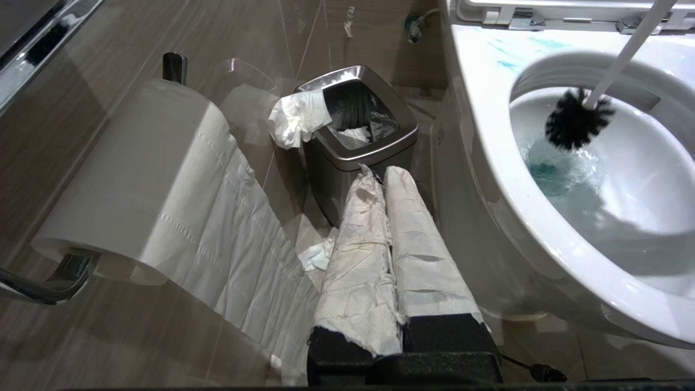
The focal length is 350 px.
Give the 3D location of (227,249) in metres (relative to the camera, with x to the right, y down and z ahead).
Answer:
(-0.083, 0.035, 0.242)

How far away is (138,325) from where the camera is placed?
30.5 centimetres

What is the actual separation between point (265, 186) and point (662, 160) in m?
0.621

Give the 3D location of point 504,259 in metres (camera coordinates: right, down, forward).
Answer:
(0.207, 0.079, 0.450)

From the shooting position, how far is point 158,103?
19.2cm

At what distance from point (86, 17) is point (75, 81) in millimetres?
39

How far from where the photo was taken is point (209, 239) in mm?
219

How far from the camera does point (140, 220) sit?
0.169m

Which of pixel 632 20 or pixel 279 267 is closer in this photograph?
pixel 279 267

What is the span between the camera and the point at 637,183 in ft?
1.744

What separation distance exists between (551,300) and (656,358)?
475 millimetres

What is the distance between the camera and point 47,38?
18.1cm

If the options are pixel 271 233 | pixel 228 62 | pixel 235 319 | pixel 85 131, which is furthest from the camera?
pixel 228 62

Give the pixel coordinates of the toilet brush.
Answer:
(577, 118)

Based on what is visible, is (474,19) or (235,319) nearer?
(235,319)

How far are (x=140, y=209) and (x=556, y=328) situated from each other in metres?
0.787

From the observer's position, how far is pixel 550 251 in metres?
0.355

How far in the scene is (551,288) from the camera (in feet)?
1.239
